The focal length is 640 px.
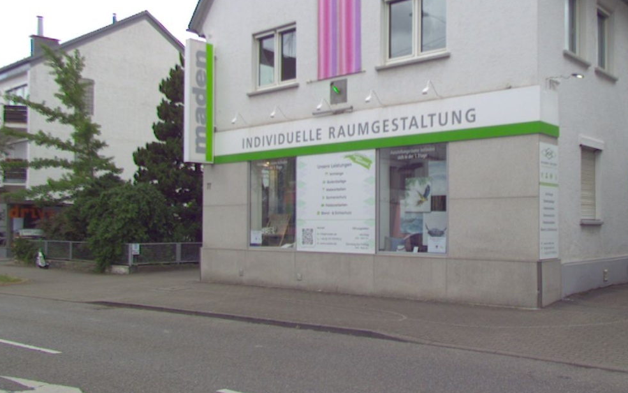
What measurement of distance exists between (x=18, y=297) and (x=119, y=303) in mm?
3867

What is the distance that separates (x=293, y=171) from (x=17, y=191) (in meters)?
21.6

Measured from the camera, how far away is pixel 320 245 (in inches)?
564

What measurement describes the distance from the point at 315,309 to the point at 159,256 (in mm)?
11108

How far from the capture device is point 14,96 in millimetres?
33939

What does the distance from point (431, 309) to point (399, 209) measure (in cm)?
464

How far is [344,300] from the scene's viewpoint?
1282cm

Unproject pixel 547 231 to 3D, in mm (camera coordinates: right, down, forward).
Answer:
(4112, 597, 10834)

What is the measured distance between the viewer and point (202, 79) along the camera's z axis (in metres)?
17.0

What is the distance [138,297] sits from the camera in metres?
14.7

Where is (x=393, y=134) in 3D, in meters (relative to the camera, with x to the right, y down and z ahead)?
(1.64, -1.22, 12.94)

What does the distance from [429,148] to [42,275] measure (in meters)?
14.3

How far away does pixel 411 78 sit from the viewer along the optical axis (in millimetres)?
12771

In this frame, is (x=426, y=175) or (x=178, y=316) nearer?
(x=178, y=316)

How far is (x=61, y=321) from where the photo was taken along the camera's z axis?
37.2 ft

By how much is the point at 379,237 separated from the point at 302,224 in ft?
7.26

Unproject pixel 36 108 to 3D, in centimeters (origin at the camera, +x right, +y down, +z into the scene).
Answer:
(-1152, -355, 2783)

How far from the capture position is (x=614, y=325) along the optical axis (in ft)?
29.4

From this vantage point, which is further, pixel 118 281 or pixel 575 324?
pixel 118 281

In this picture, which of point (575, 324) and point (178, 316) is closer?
point (575, 324)

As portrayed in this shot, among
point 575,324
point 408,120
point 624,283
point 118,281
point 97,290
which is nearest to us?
point 575,324

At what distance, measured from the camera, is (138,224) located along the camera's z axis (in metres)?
21.1

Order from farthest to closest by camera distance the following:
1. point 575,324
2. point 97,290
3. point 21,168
point 21,168 → point 97,290 → point 575,324
